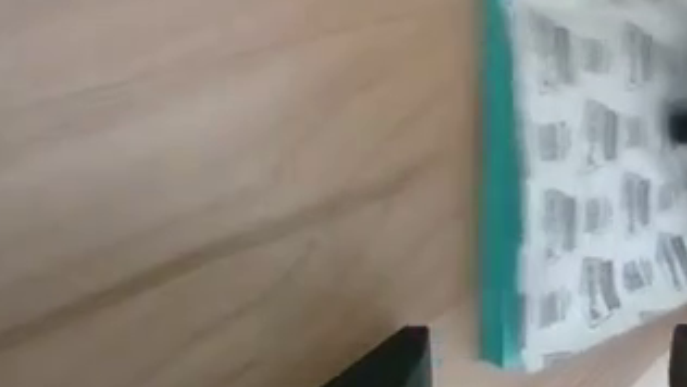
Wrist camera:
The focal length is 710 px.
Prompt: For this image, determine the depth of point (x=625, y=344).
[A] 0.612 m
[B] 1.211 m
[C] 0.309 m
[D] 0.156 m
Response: D

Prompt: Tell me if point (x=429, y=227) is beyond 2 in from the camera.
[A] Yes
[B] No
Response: A

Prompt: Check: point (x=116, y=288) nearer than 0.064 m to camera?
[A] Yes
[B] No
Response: B

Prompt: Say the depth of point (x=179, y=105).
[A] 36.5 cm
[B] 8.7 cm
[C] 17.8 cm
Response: B

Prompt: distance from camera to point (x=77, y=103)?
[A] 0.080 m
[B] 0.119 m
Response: A

